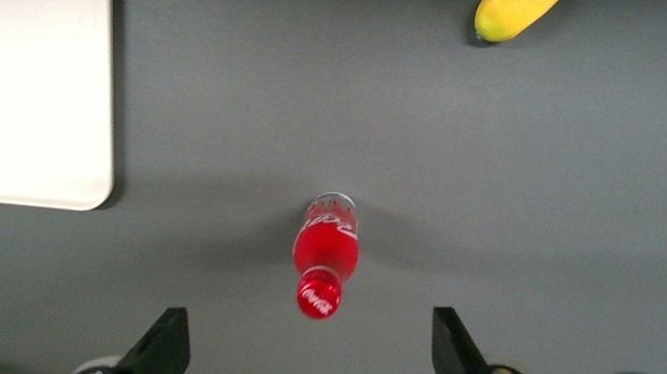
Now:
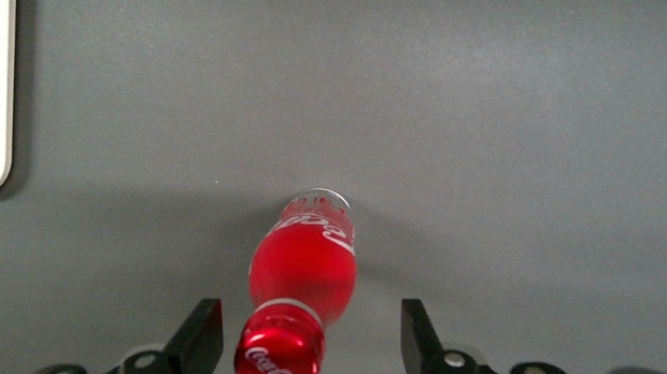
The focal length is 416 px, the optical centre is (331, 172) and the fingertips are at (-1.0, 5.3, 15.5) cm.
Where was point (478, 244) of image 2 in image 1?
[447, 227]
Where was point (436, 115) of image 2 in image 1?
[412, 136]
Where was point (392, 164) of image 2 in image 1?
[382, 172]
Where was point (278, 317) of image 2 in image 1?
[317, 275]
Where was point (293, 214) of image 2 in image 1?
[317, 215]
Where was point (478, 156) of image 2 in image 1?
[444, 164]
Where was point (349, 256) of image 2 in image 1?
[354, 242]
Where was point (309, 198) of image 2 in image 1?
[325, 201]
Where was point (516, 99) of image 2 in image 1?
[470, 123]
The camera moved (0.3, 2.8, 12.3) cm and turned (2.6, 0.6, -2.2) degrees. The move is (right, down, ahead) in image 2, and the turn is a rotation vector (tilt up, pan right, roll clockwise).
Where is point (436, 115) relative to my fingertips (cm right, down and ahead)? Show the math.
In image 1: (412, 136)
Lens distortion: small
Corrected for the turn = (412, 136) rotated by (-2.6, -0.6, 2.2) degrees = (408, 158)
Parallax in y = 158 − 115 = 43 px
Pixels from centre = 158 − 172 = -14 px
Depth = (focal length × move down − pixels from centre × move ahead) ÷ parallax = (416 × 2.8 − (-14) × 12.3) ÷ 43 = (1164.8 − (-172.2)) ÷ 43 = 1337 ÷ 43 = 31.1 cm
Right of the camera = (x − centre x) × depth ÷ focal length = (436 − 331) × 31.1 ÷ 416 = 7.8 cm
Down from the camera = (y − centre y) × depth ÷ focal length = (115 − 172) × 31.1 ÷ 416 = -4.3 cm
From the fingertips = (right, down, depth) − fingertips = (7.8, -4.3, 31.1) − (-1.0, 5.3, 15.5) = (8.8, -9.6, 15.6) cm
Between the fingers? no
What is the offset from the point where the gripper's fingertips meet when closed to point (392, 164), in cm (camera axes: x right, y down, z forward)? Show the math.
In image 1: (382, 172)
Lens distortion: small
Corrected for the turn = (382, 172) rotated by (-2.6, -0.6, 2.2) degrees = (377, 193)
Parallax in y = 193 − 164 = 29 px
Pixels from centre = 193 − 172 = 21 px
Depth = (focal length × move down − pixels from centre × move ahead) ÷ parallax = (416 × 2.8 − 21 × 12.3) ÷ 29 = (1164.8 − 258.3) ÷ 29 = 906.5 ÷ 29 = 31.3 cm
Right of the camera = (x − centre x) × depth ÷ focal length = (392 − 331) × 31.3 ÷ 416 = 4.6 cm
Down from the camera = (y − centre y) × depth ÷ focal length = (164 − 172) × 31.3 ÷ 416 = -0.6 cm
From the fingertips = (right, down, depth) − fingertips = (4.6, -0.6, 31.3) − (-1.0, 5.3, 15.5) = (5.6, -5.9, 15.8) cm
Between the fingers? no
